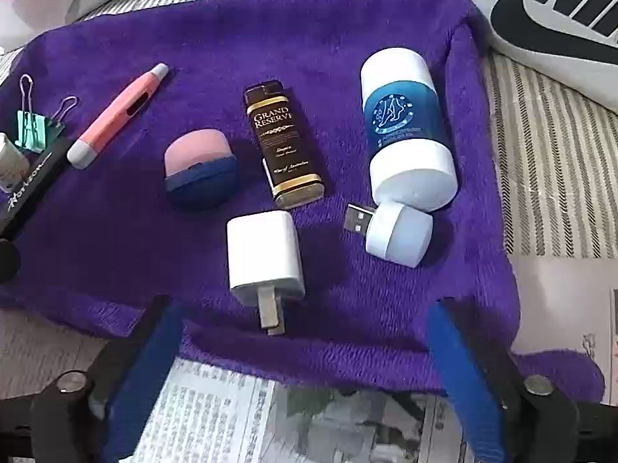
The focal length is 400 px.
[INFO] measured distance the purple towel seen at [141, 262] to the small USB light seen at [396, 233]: 118 millimeters
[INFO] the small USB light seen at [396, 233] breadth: 22 millimeters
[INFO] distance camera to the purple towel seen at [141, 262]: 180 millimeters
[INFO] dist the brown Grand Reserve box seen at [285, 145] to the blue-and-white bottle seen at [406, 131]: 62 millimeters
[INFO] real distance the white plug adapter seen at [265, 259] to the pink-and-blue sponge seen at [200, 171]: 61 millimeters
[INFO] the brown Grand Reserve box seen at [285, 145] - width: 21 millimeters
